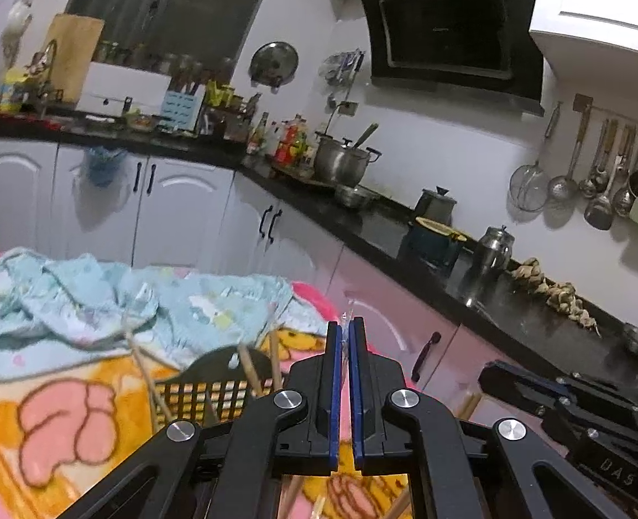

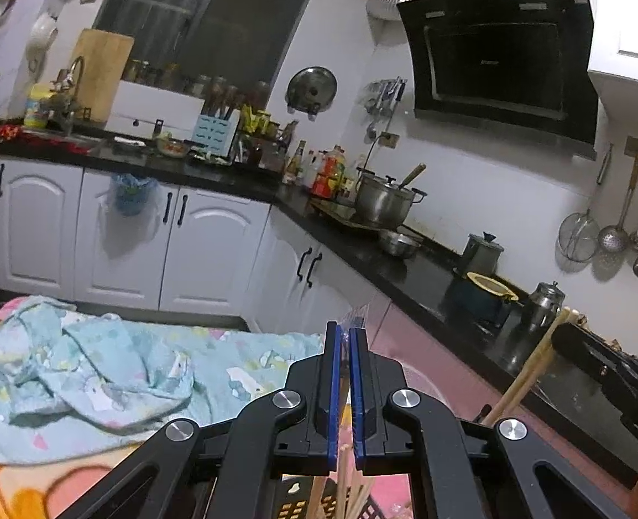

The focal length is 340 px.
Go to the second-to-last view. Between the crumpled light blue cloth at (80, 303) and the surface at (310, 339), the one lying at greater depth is the surface at (310, 339).
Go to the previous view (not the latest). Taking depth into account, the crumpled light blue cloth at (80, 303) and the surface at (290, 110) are 1868 mm apart.
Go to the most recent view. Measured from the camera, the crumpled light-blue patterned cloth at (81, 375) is 376 mm away.
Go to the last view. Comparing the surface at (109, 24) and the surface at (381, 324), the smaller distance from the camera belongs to the surface at (381, 324).
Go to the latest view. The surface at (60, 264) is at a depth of 1100 mm.
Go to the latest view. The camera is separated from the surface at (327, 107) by 1913 mm.
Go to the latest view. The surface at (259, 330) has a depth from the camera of 1444 mm.
